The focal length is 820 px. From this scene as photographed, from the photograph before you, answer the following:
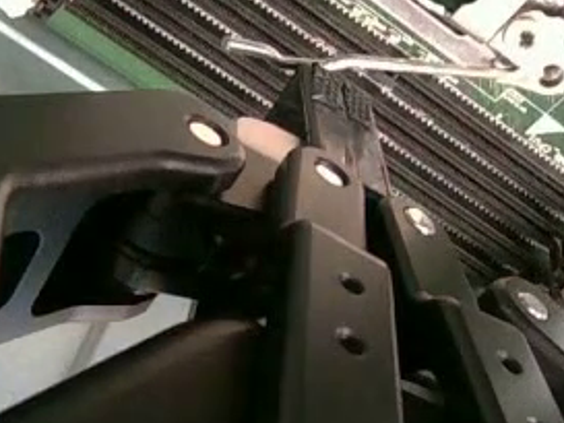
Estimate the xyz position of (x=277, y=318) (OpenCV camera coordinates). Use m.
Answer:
(0.000, 0.012, 0.091)

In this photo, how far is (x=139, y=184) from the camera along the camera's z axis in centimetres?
10.6

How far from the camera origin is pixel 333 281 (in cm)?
9.8

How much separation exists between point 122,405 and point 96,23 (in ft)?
0.45

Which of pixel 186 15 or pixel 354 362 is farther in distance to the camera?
pixel 186 15

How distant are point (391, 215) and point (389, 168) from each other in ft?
0.25

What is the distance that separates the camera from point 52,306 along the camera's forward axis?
109 millimetres

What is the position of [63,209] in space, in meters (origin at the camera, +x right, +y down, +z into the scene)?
(-0.026, 0.000, 0.098)

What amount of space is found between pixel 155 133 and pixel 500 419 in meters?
0.06

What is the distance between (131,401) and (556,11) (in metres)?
0.14

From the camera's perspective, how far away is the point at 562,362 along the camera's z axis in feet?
0.39

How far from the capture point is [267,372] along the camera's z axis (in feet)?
0.28

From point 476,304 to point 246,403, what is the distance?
0.05 m

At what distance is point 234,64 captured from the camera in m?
0.20

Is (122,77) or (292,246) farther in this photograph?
(122,77)

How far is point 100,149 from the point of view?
10.2 cm

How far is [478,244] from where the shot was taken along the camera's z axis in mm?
215

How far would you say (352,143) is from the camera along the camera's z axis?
0.484ft

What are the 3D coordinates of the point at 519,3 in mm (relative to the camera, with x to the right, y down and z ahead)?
(48, -42, 171)

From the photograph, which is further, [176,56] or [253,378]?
[176,56]

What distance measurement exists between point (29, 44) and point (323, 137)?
3.53 inches
